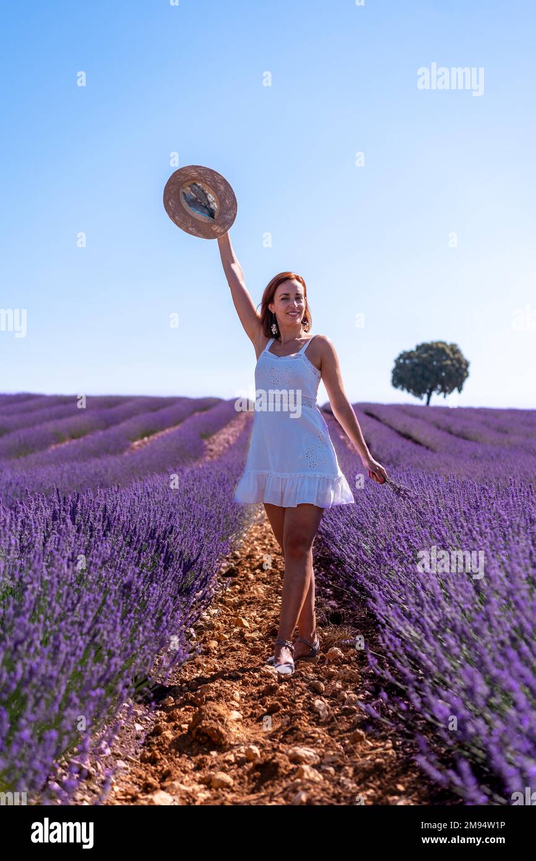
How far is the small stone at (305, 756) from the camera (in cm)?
170.5
